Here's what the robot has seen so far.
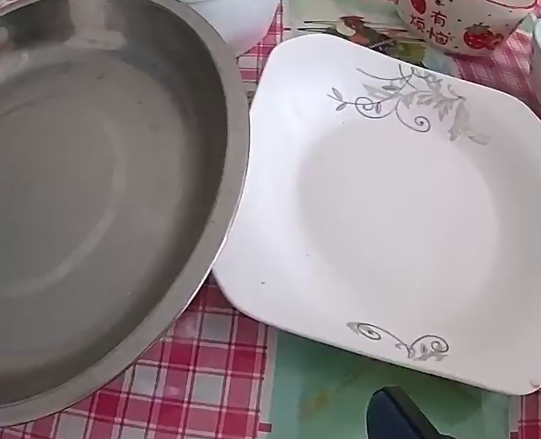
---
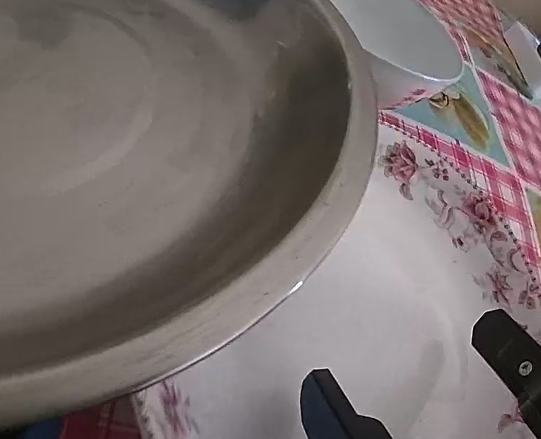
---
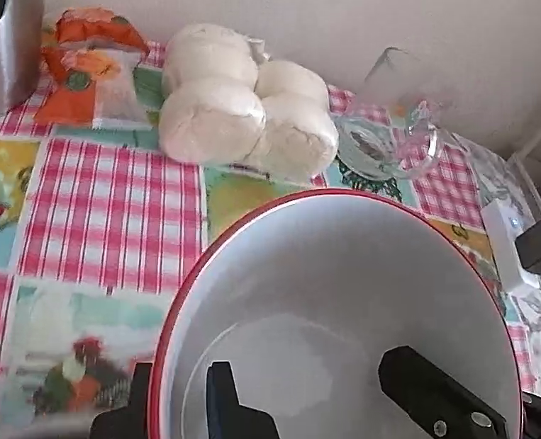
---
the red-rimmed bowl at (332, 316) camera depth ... 15.2cm.
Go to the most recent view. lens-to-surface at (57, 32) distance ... 33.4cm.
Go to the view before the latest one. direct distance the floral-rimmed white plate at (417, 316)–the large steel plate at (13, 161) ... 15.7cm.
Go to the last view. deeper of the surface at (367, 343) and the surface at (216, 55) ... The surface at (216, 55).
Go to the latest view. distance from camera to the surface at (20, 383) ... 20.2cm.
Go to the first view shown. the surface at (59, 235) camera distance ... 18.5cm.
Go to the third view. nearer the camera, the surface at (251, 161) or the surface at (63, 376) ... The surface at (63, 376).
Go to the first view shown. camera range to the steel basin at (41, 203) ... 19.2cm.
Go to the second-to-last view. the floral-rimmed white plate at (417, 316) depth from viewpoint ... 16.8cm.
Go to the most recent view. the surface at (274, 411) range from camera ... 13.8cm.
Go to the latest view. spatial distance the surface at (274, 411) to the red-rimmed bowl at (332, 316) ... 3.9cm.
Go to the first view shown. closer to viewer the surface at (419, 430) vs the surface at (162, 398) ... The surface at (419, 430).
